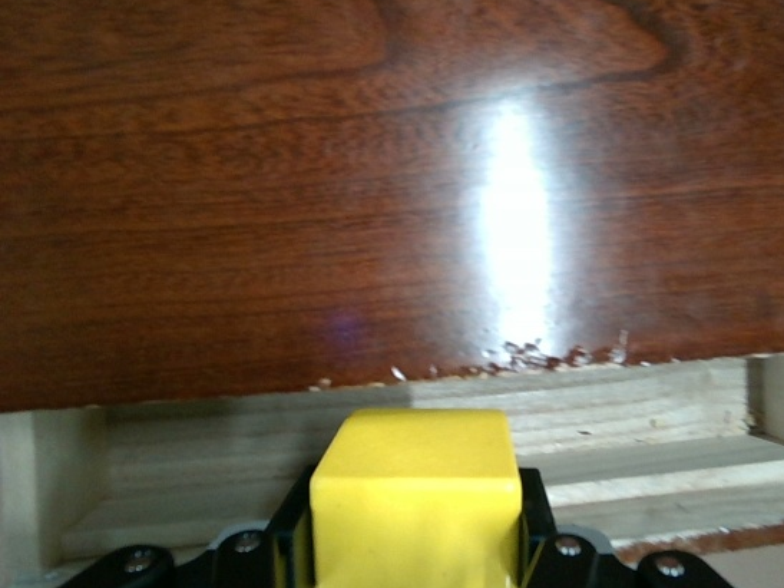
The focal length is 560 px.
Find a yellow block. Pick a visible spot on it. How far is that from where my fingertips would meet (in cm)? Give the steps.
Where the fingertips would meet: pixel (425, 498), depth: about 16.4 cm
Yellow block: pixel (416, 486), depth: about 13.0 cm
Forward = object depth - fingertip depth = 13.0 - 16.4 = -3.4 cm
Right of the fingertips: about 0.0 cm
Down from the fingertips: about -1.5 cm
Straight-line distance = sqrt(forward^2 + right^2 + down^2) = sqrt((-3.4)^2 + 0.0^2 + (-1.5)^2) = 3.7 cm
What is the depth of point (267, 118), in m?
0.156
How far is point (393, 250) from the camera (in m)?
0.161
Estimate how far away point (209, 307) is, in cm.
15.2
